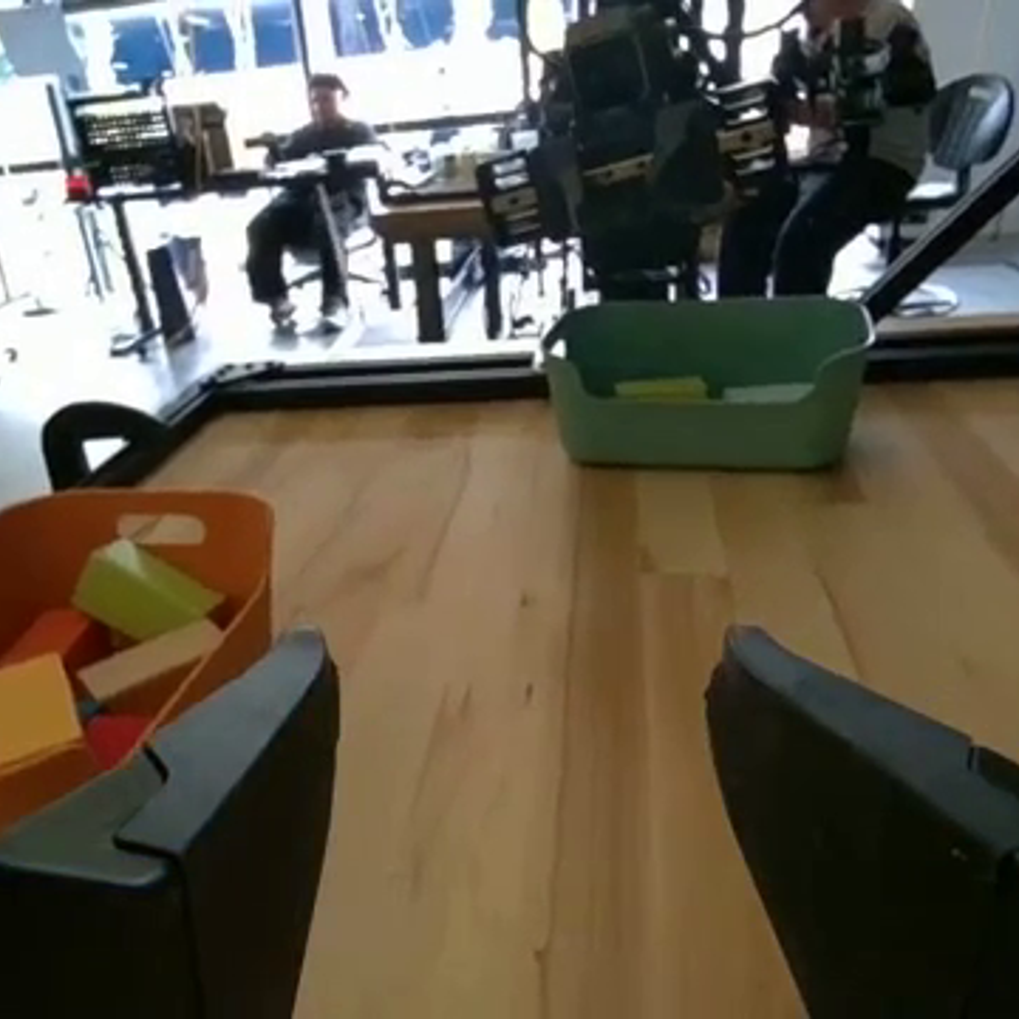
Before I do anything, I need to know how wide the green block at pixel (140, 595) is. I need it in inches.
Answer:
In reality, the green block at pixel (140, 595) is 1.3 inches wide.
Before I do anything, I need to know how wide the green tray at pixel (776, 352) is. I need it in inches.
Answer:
In reality, the green tray at pixel (776, 352) is 6.2 inches wide.
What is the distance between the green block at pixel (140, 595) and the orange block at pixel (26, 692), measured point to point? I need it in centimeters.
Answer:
The distance separating the green block at pixel (140, 595) and the orange block at pixel (26, 692) is roughly 8.7 centimeters.
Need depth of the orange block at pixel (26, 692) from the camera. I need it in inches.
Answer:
From where the picture was taken, the orange block at pixel (26, 692) is about 12.4 inches away.
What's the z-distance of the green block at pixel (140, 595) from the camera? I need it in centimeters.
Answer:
In this image, the depth of the green block at pixel (140, 595) is roughly 39.8 centimeters.
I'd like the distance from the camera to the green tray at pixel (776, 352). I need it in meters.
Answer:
The green tray at pixel (776, 352) lies at roughly 0.548 meters from the camera.
